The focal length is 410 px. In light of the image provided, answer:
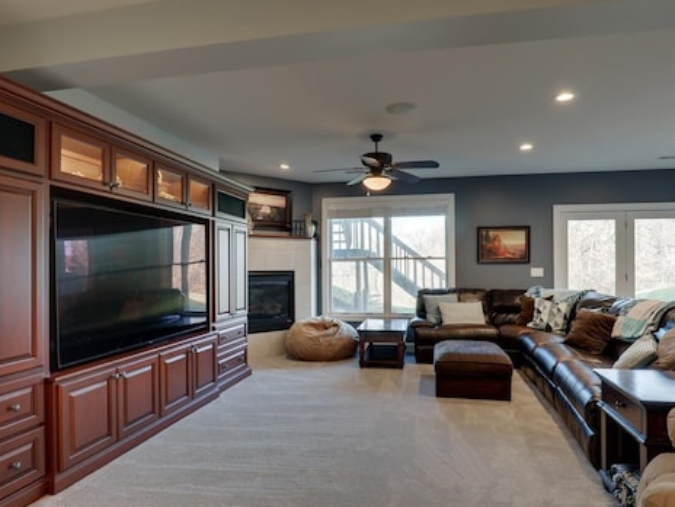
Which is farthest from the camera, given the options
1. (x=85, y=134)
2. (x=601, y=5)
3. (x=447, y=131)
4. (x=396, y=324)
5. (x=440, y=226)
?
(x=440, y=226)

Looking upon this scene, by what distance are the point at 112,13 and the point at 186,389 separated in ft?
8.97

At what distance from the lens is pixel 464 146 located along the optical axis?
472 cm

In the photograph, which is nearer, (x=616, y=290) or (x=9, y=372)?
(x=9, y=372)

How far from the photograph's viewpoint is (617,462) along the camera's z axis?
2.27 metres

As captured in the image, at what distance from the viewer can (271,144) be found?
4614mm

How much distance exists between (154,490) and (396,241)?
5.06 m

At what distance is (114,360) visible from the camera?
274 cm

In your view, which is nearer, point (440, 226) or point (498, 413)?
point (498, 413)

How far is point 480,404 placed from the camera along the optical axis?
142 inches

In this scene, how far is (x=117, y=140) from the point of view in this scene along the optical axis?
2819 mm

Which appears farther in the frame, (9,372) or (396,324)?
(396,324)

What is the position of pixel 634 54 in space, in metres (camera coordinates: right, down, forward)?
(1.91, -1.27, 2.63)

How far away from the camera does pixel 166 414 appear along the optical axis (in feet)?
10.4

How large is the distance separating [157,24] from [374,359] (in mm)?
4178

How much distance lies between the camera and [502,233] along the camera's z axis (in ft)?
20.6

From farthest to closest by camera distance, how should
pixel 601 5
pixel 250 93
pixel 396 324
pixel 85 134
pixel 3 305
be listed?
pixel 396 324, pixel 250 93, pixel 85 134, pixel 3 305, pixel 601 5

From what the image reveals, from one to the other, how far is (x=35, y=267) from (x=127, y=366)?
0.93 metres

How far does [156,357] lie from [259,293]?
2776 millimetres

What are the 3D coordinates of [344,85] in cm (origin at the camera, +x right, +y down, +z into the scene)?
(5, -124, 306)

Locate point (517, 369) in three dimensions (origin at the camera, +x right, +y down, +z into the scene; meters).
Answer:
(2.19, 1.41, 4.90)

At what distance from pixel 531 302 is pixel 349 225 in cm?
299

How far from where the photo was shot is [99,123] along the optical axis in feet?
8.63
